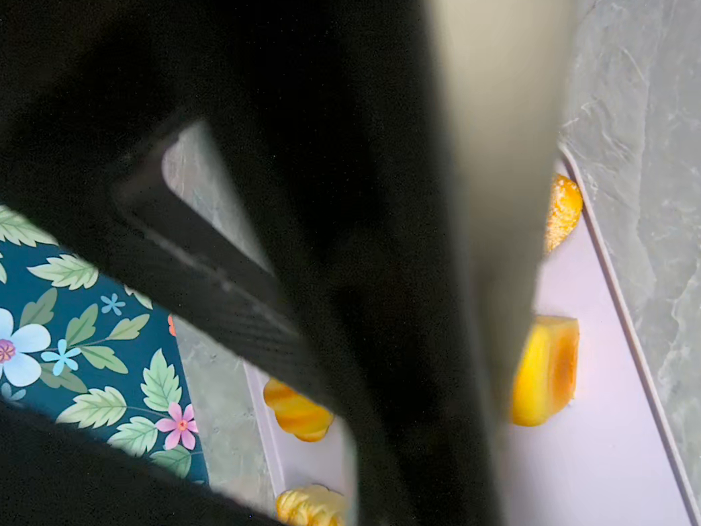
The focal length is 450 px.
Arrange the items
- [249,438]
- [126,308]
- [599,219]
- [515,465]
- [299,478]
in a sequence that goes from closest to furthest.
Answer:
[599,219], [515,465], [299,478], [249,438], [126,308]

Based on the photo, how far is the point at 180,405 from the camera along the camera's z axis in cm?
63.4

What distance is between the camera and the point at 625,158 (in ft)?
0.805

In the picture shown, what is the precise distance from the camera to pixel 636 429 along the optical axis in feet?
0.776

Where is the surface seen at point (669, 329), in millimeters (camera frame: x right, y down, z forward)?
(177, 35, 228)

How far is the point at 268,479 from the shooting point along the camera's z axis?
1.635ft

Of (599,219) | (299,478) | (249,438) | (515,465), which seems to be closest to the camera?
(599,219)

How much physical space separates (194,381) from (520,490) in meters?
0.454

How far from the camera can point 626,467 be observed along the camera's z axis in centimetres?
24.0

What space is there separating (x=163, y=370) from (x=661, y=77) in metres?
0.628

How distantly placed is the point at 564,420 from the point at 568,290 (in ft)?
0.255

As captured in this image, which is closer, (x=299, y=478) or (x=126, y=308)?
(x=299, y=478)

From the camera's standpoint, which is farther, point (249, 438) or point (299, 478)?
point (249, 438)

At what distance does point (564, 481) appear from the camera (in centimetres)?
26.6

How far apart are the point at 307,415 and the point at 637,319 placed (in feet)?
0.893

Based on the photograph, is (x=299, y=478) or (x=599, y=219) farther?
(x=299, y=478)

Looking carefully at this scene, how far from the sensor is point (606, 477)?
247 mm

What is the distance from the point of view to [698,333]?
21.9 cm

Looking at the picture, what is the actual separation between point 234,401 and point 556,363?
41.2cm

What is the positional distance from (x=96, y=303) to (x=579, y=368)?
589 mm

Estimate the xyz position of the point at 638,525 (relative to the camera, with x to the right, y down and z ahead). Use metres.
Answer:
(0.169, 0.144, 0.234)

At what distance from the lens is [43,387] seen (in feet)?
1.805

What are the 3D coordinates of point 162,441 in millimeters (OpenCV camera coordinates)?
(-241, 219, 602)
